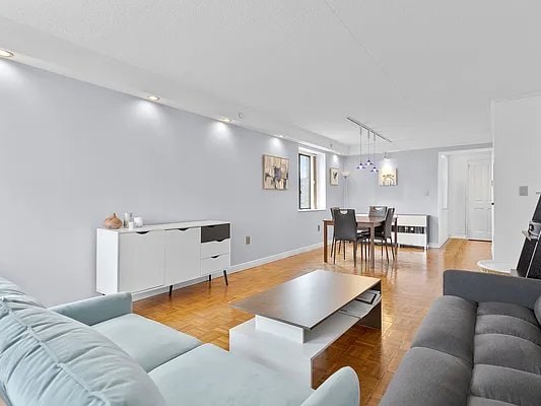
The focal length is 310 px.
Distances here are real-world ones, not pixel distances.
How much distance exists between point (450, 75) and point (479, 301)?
7.65 feet

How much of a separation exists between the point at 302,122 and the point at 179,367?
4479mm

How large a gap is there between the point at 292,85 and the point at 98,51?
1877 millimetres

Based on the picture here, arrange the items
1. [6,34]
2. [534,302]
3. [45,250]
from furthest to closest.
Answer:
[45,250] > [6,34] > [534,302]

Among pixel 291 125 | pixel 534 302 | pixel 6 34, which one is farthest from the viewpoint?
pixel 291 125

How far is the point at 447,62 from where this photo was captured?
9.30 feet

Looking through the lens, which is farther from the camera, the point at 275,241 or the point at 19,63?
the point at 275,241

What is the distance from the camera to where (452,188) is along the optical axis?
777 cm

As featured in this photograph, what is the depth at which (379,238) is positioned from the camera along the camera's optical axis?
5187 millimetres

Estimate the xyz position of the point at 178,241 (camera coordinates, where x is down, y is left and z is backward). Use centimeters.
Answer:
(40, 97, -333)

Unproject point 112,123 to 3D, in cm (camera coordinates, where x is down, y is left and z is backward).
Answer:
(-79, 156, -314)

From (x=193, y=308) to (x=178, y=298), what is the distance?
1.27ft

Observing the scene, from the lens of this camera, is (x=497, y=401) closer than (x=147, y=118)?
Yes

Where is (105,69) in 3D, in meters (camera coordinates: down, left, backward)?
(-1.21, 1.50, -2.88)

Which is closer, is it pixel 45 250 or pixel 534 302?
pixel 534 302

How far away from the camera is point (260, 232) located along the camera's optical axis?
5.03 metres

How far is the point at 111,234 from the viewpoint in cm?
288

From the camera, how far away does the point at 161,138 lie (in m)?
3.59

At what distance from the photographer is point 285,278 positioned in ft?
13.6

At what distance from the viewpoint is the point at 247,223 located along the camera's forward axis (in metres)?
4.77

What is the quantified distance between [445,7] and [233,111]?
9.03ft

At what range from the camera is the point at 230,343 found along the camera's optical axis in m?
1.86

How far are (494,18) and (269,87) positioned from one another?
6.97 ft
